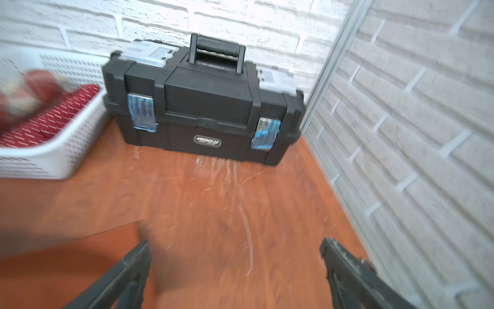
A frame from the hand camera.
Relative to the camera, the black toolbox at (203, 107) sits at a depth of 33.9 cm.
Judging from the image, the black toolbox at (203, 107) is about 38.2 cm long.
